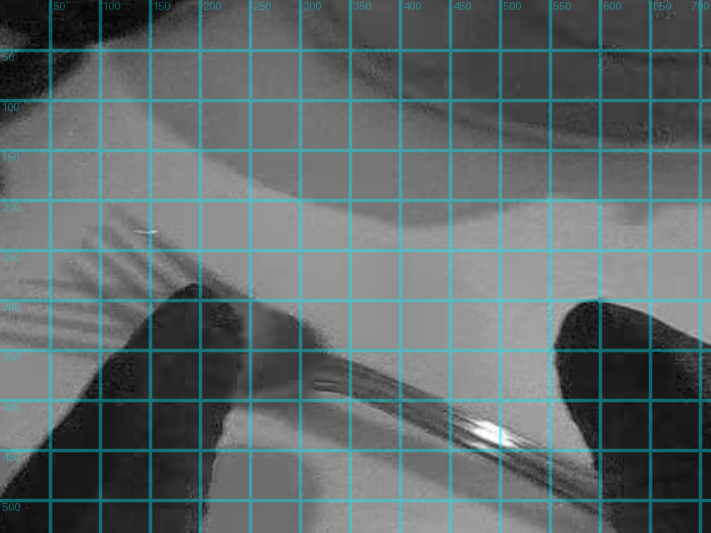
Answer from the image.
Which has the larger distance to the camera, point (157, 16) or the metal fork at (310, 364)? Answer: Farther: point (157, 16)
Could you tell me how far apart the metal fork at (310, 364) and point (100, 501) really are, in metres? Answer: Looks like 0.09 m.
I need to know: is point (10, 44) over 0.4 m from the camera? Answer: no
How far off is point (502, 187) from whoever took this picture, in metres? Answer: That's 0.19 m.
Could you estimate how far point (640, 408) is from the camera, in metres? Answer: It's 0.08 m away.
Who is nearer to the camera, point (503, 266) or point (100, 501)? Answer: point (100, 501)
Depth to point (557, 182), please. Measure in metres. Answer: 0.19 m, roughly.
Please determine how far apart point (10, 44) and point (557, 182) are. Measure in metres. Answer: Best guess: 0.20 m.
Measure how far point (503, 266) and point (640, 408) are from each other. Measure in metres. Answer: It comes to 0.09 m.
